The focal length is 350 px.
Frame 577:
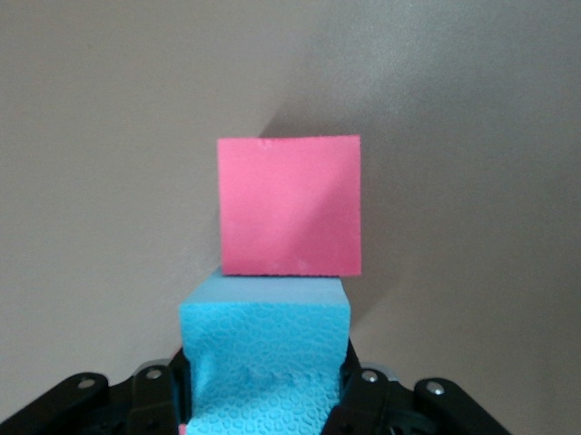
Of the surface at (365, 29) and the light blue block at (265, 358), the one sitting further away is the surface at (365, 29).
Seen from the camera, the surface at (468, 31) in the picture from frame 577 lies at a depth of 194 millimetres.
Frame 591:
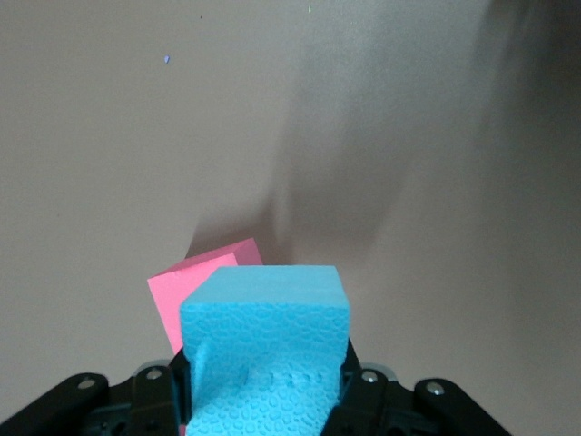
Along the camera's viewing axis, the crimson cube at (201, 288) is 133 millimetres out.
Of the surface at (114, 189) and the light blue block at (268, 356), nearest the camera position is the light blue block at (268, 356).
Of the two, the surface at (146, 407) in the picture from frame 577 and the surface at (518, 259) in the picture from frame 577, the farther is the surface at (518, 259) in the picture from frame 577.
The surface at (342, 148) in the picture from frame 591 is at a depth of 260 millimetres.
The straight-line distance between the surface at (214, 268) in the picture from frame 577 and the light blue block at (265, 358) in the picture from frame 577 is 100 millimetres.
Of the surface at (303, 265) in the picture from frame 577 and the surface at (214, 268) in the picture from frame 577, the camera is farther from the surface at (214, 268) in the picture from frame 577.
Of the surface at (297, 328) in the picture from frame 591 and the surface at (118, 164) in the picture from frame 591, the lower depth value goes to the surface at (297, 328) in the picture from frame 591.
